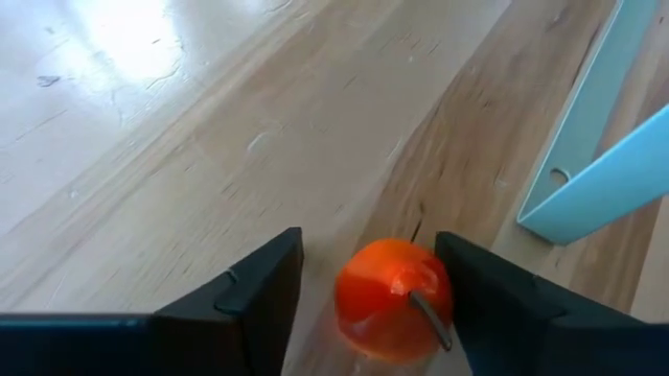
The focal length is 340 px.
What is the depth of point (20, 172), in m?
0.107
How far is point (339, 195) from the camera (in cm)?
10.8
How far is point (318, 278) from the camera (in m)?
0.097
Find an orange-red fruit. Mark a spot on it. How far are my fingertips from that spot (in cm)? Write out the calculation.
Where the fingertips would meet: pixel (368, 250), depth ≈ 11.0 cm
Orange-red fruit: pixel (393, 267), depth ≈ 7.4 cm
Ahead = object depth - fingertip depth = 7.4 - 11.0 = -3.6 cm
Right of the fingertips ≈ 0.2 cm
Down from the fingertips ≈ -0.2 cm
Straight-line distance = sqrt(ahead^2 + right^2 + down^2) = sqrt((-3.6)^2 + 0.2^2 + (-0.2)^2) = 3.6 cm
